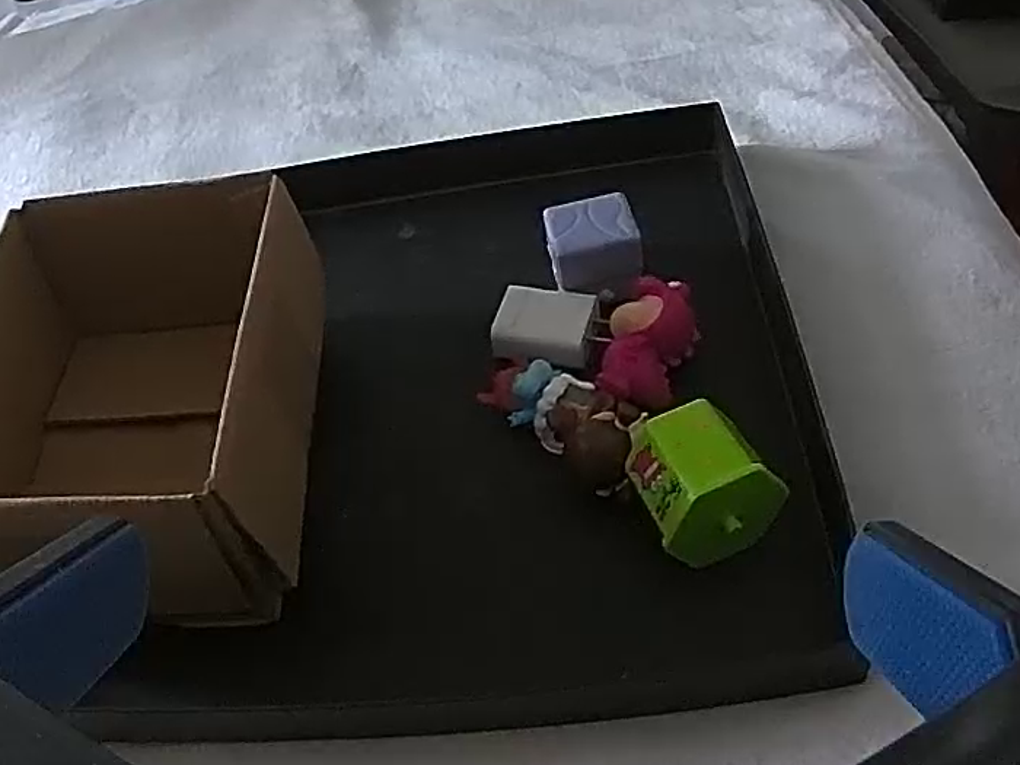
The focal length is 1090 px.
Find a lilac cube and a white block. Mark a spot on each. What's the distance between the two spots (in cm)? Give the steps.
Lilac cube: at (589, 235), depth ≈ 49.9 cm
White block: at (532, 327), depth ≈ 49.2 cm
Offset in the image plane ≈ 4.9 cm
Depth offset = 49.9 - 49.2 = 0.7 cm
Distance = √(offset in the image plane² + depth offset²) = √(4.9² + 0.7²) = 4.9 cm
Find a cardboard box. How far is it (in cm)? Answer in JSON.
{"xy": [127, 360], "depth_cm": 52.6}
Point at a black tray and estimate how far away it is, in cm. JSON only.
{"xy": [467, 590], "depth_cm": 41.3}
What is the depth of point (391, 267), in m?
0.56
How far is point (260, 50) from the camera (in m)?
0.80
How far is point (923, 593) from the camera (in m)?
0.10
